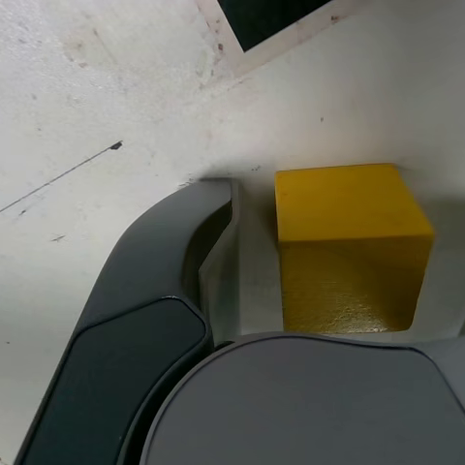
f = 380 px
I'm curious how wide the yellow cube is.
Around 1.6 inches.

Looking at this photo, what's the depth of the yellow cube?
Around 3.9 inches.

